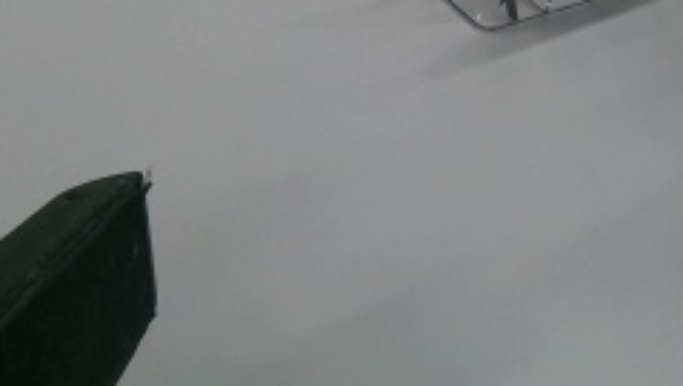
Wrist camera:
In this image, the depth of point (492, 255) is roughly 0.22 metres.
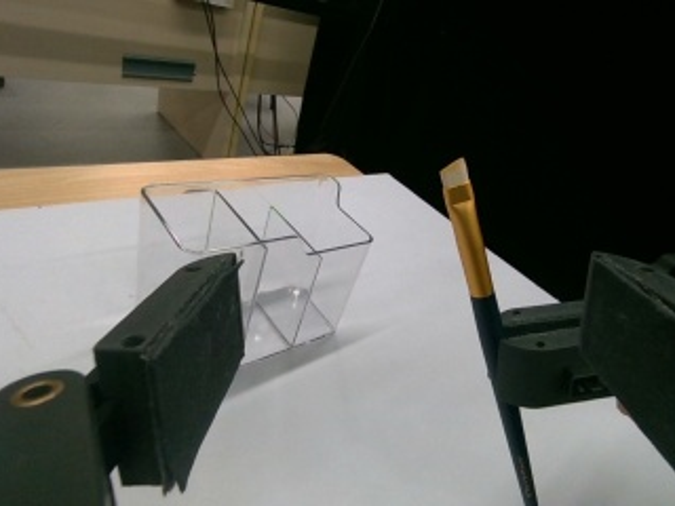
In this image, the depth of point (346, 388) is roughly 0.30 metres.
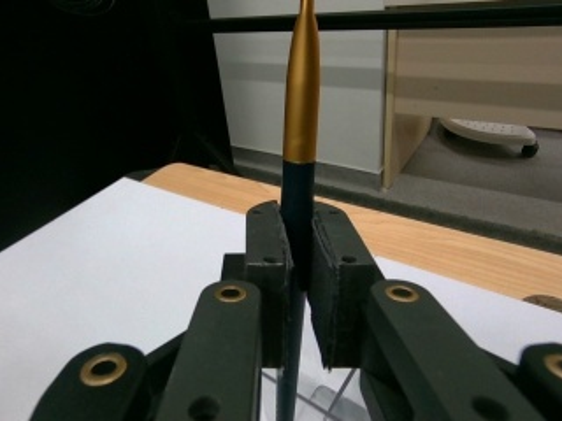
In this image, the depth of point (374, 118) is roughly 1.41 metres.
